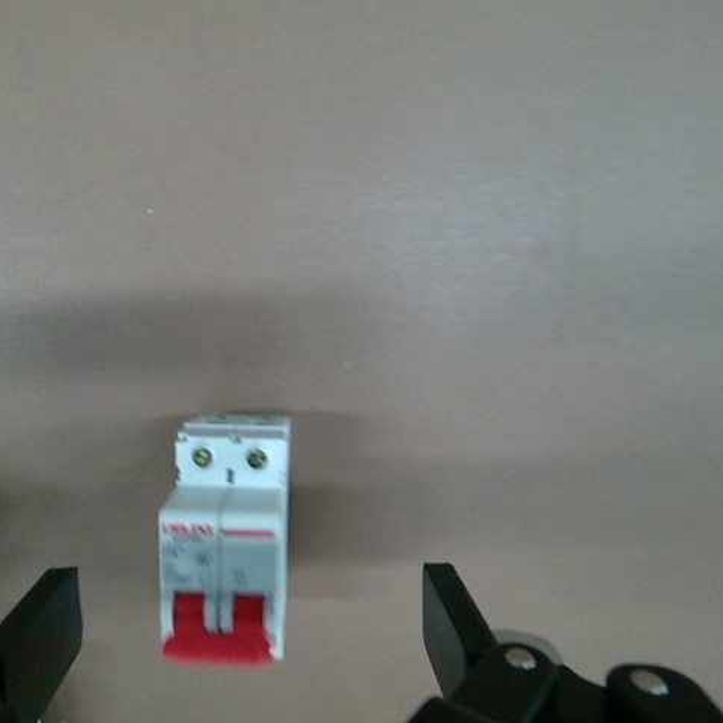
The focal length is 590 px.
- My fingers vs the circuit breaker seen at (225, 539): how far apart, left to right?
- 0.8 cm left
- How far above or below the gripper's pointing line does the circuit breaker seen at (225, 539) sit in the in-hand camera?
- 0.6 cm up
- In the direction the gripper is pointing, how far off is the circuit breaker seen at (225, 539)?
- about 1.1 cm
